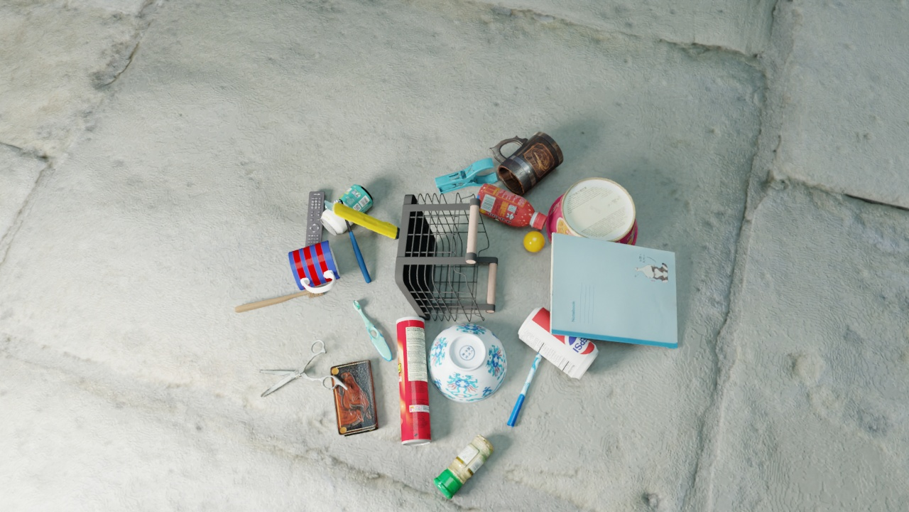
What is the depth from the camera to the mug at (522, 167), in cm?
128.3
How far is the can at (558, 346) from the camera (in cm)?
114.1
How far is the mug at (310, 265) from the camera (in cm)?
119.4
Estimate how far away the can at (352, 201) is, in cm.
126.5
